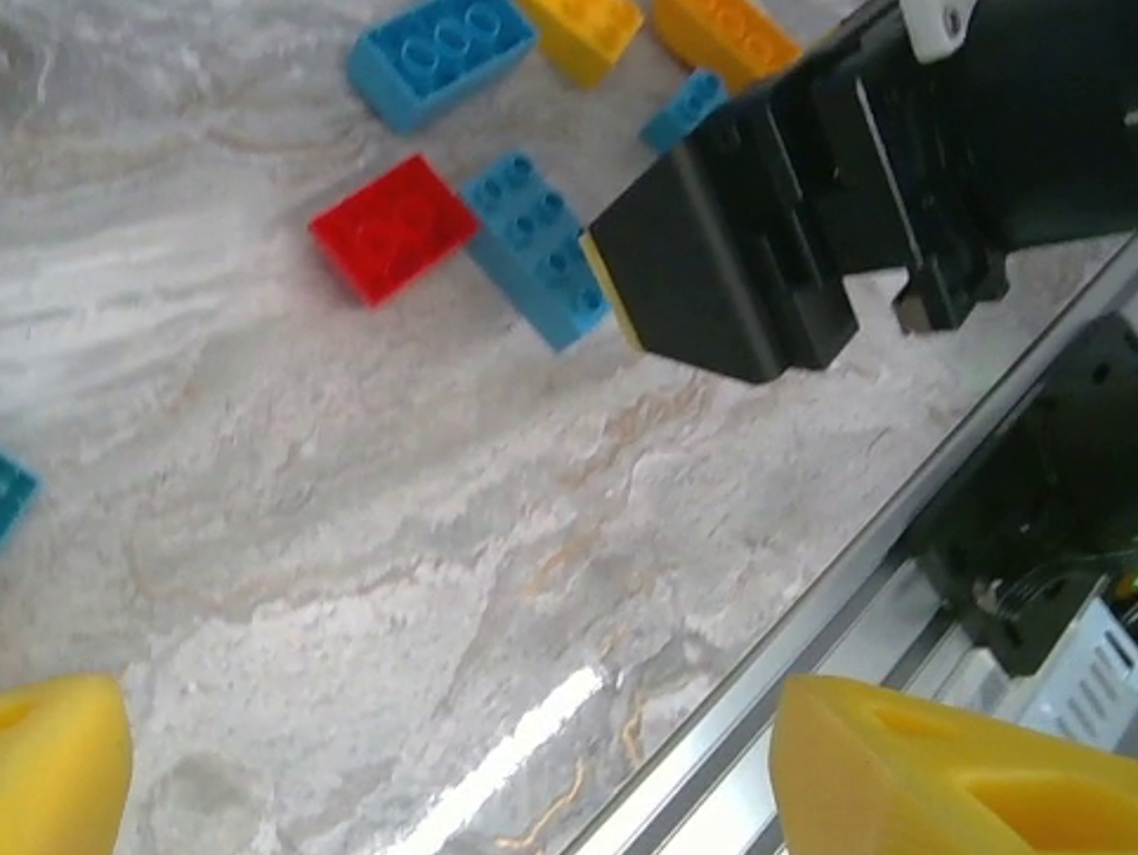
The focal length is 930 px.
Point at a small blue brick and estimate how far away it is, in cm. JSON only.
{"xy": [416, 64], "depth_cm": 30.7}
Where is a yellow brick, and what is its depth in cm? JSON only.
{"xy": [584, 22], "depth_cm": 34.9}
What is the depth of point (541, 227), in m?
0.311
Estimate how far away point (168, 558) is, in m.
0.251
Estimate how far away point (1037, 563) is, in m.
0.361
